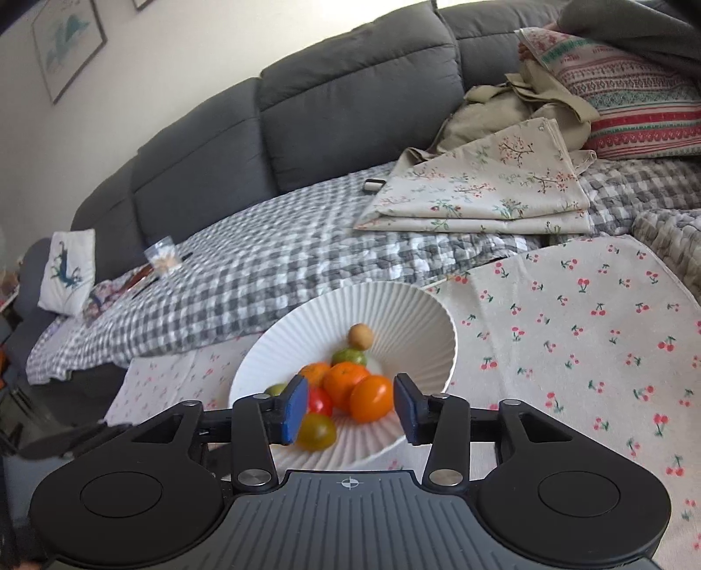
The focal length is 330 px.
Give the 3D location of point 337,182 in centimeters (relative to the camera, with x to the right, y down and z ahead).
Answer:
(-3.6, -29.0, 75.4)

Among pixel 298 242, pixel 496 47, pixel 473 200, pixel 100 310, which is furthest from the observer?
pixel 100 310

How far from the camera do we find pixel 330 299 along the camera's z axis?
361mm

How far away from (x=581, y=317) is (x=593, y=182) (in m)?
0.218

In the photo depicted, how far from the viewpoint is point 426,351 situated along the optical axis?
264 millimetres

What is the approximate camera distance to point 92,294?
33.72 inches

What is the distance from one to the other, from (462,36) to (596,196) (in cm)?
65.5

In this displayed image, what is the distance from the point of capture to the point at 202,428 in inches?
3.09

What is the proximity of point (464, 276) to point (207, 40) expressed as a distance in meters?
1.245

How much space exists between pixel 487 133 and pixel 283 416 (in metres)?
0.568

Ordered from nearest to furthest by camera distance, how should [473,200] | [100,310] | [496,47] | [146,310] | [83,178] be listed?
[473,200] → [146,310] → [496,47] → [100,310] → [83,178]

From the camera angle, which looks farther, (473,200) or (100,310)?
(100,310)

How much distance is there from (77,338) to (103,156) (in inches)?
36.75

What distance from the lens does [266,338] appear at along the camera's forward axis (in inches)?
13.59

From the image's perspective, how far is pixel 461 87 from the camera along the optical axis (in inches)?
25.60

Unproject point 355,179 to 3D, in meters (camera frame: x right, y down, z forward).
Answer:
(0.008, -0.284, 0.721)

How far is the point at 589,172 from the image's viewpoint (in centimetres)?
33.2

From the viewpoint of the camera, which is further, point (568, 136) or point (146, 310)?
point (146, 310)

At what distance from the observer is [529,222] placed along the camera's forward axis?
1.073ft

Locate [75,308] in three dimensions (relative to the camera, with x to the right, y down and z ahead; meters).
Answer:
(-1.132, 0.023, 0.981)

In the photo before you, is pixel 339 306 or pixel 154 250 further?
pixel 154 250

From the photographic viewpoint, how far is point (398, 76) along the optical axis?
66.4 centimetres

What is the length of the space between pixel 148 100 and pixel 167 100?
11.3 cm
